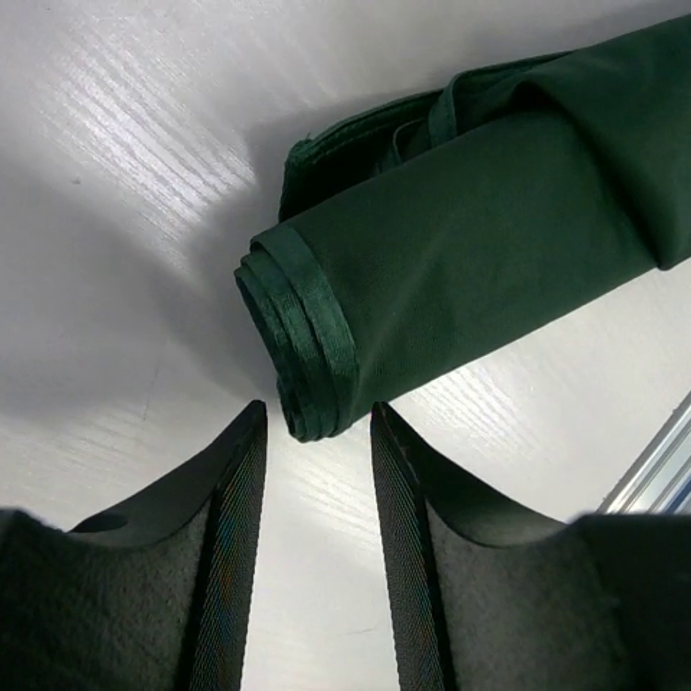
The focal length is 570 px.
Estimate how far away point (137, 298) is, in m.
0.14
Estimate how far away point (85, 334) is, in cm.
14.0
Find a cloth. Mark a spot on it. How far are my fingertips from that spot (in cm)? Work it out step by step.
Where the fingertips would meet: pixel (316, 418), depth ~ 14.9 cm
Cloth: pixel (461, 215), depth ~ 14.1 cm
Ahead = object depth - fingertip depth = 14.1 - 14.9 = -0.8 cm
Right of the fingertips ~ 3.6 cm
Down from the fingertips ~ -5.1 cm
Total distance = sqrt(ahead**2 + right**2 + down**2) = sqrt((-0.8)**2 + 3.6**2 + (-5.1)**2) = 6.3 cm
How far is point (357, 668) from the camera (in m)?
0.25
